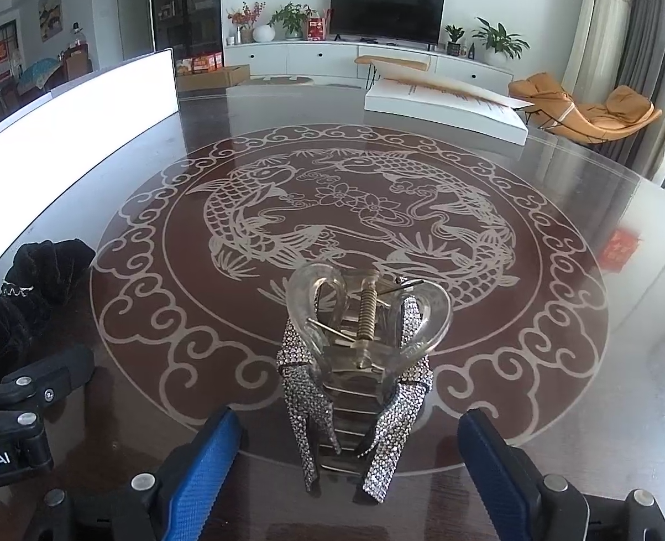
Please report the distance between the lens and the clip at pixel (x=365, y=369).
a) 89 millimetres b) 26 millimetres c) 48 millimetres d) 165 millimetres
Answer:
a)
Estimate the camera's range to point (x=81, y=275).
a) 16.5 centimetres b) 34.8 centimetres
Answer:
a)
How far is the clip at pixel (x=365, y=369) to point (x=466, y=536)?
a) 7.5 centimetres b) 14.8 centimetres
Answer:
a)
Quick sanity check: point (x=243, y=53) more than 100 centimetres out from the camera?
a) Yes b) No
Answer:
a)
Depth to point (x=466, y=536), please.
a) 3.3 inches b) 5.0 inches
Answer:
a)
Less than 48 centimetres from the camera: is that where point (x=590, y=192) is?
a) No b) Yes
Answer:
b)
